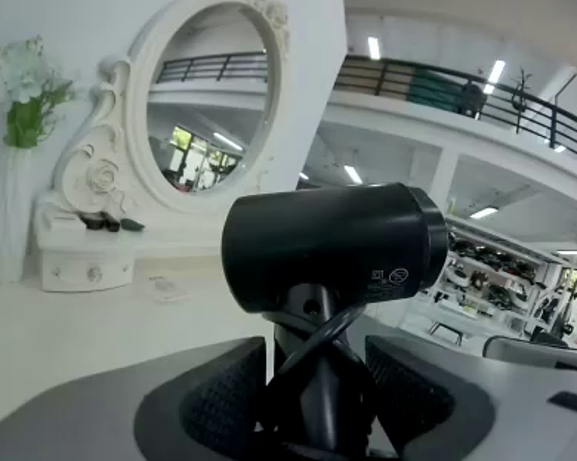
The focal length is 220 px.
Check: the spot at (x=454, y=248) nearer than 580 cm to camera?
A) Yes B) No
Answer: A
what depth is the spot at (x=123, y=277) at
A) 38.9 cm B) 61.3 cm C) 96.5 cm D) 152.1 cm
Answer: A
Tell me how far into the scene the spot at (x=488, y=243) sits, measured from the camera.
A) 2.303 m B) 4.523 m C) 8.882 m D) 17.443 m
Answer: A
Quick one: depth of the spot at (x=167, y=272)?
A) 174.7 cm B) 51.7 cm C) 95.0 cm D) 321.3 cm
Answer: B
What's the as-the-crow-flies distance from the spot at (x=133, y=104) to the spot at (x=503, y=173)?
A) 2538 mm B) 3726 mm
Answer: B
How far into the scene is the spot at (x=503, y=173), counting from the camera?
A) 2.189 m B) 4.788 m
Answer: A
